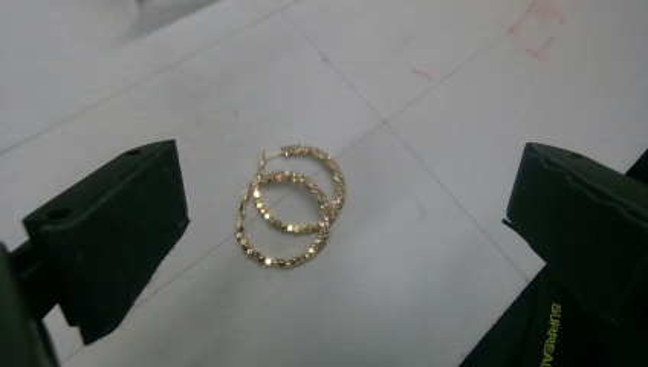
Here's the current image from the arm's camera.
Operator: If I'm looking through this camera, how far away is the earrings located at <291, 207>? Answer in a sentence.
Robot: The earrings located at <291, 207> is at a depth of 0.156 meters.
Operator: How far is the spot at pixel <445, 253> from me, looking through this camera? Answer in a sentence.
Robot: The distance between the lens and the spot at pixel <445, 253> is 0.160 meters.
Operator: At what distance from the camera does the spot at pixel <473, 283> appear? Answer in a sentence.
Robot: The distance from the camera to the spot at pixel <473, 283> is 0.157 meters.
Operator: how far is the earrings located at <291, 207> from the spot at pixel <84, 239> in real life
Answer in a sentence.
Robot: The distance from the spot at pixel <84, 239> to the earrings located at <291, 207> is 0.102 meters.
Operator: The spot at pixel <84, 239> is how far from the camera? Answer in a sentence.
Robot: Looking through the camera, the spot at pixel <84, 239> is about 0.057 meters away.
Operator: How far away does the spot at pixel <424, 257> sit from the point where this was shot? Answer in a sentence.
Robot: From the viewpoint of this photo, the spot at pixel <424, 257> is 0.157 meters away.
